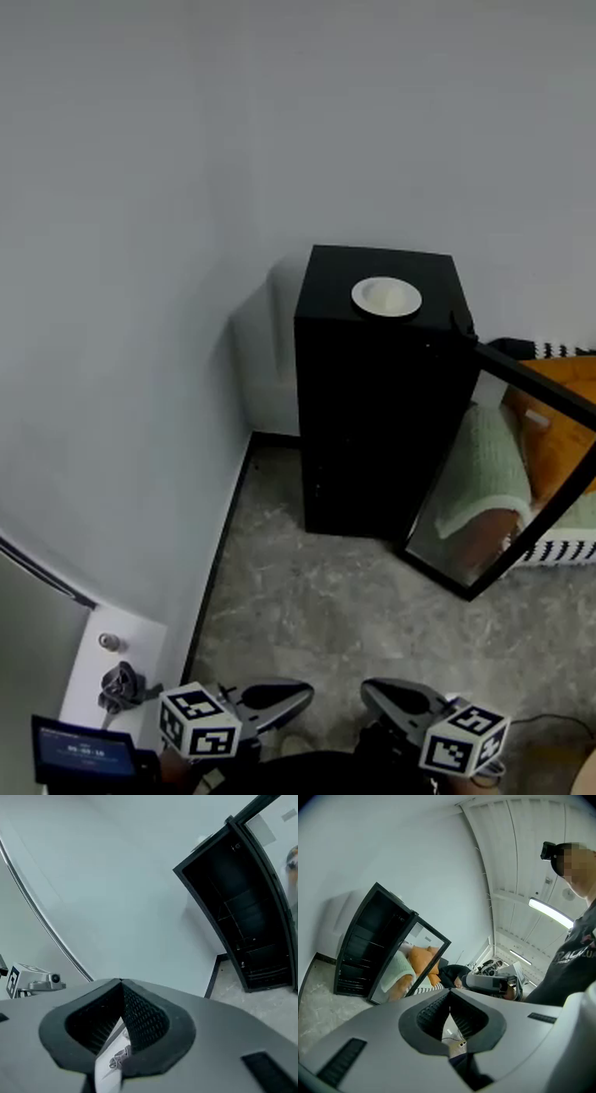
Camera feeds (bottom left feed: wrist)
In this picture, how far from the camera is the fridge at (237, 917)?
about 0.876 m

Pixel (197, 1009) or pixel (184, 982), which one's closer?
pixel (197, 1009)

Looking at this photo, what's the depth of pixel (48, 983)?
about 0.186 m

